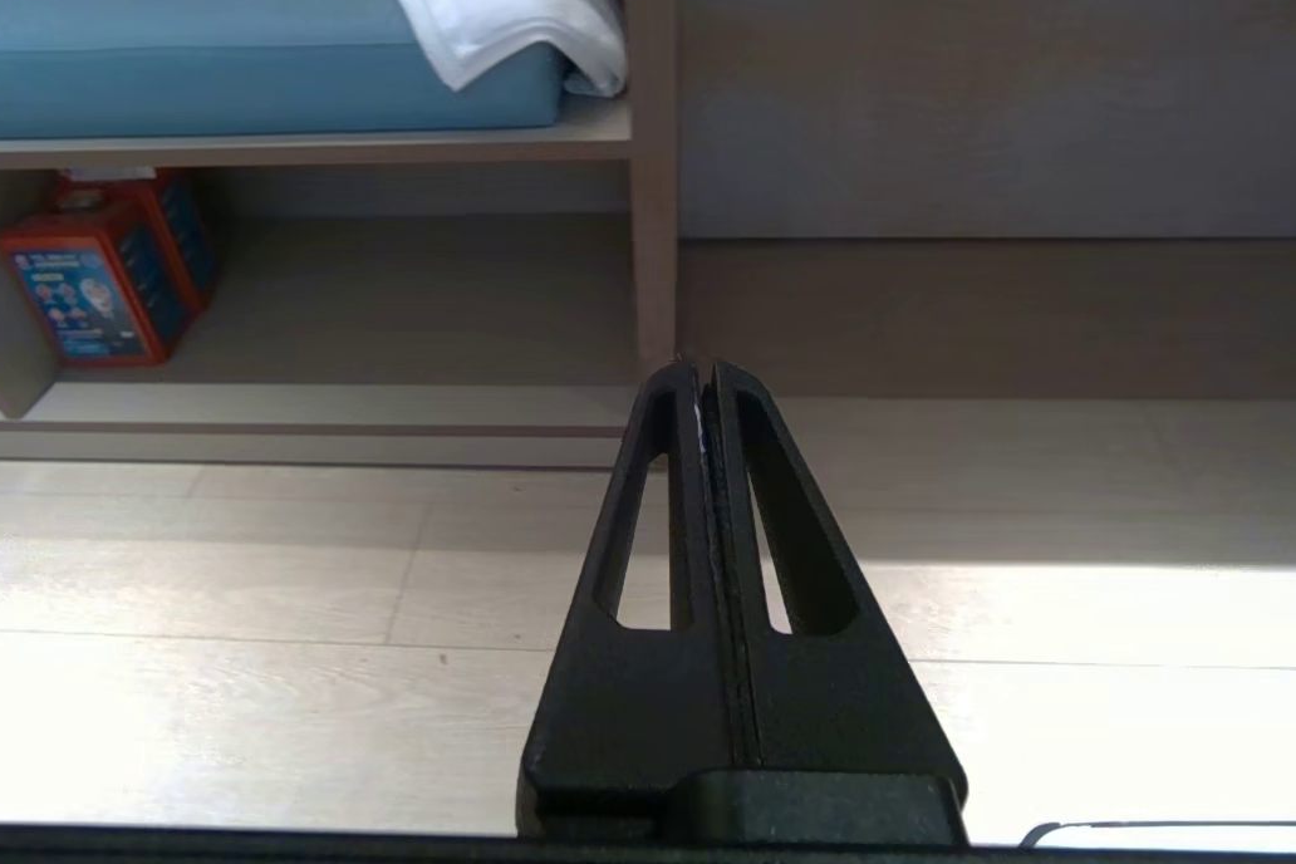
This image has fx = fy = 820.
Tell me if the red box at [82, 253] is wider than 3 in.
Yep

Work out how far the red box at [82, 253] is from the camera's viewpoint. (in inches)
37.9 in

